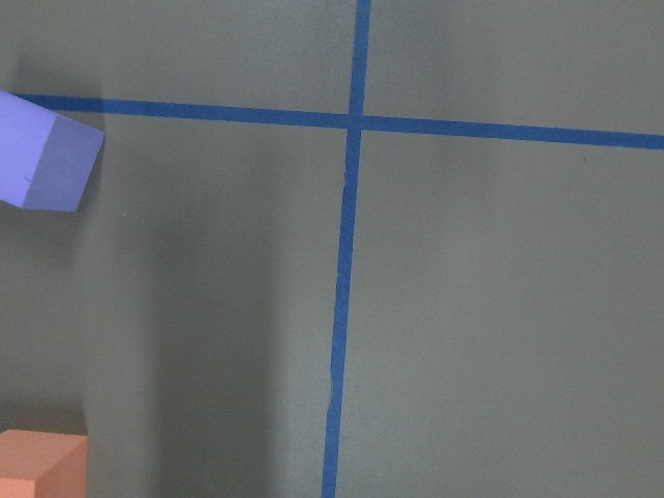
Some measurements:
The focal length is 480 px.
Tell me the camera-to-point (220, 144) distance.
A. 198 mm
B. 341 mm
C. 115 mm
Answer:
B
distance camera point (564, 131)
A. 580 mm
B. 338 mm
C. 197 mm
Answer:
B
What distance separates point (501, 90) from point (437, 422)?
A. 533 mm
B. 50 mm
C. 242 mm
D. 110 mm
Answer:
C
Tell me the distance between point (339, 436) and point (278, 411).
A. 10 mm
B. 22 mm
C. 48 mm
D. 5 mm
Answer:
C
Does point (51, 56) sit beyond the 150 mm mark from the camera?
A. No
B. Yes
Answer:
B
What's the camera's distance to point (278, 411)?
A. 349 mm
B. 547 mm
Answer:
A
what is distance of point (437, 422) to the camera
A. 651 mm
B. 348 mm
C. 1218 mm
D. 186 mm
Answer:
B
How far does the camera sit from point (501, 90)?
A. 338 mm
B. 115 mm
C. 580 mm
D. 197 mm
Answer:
A
